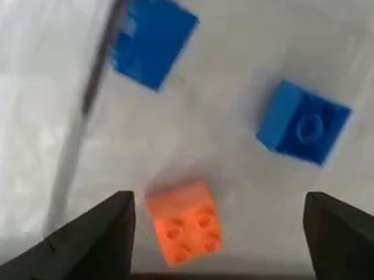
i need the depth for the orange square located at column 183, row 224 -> 0.215 metres.
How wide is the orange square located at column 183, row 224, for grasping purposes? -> 0.035 metres.
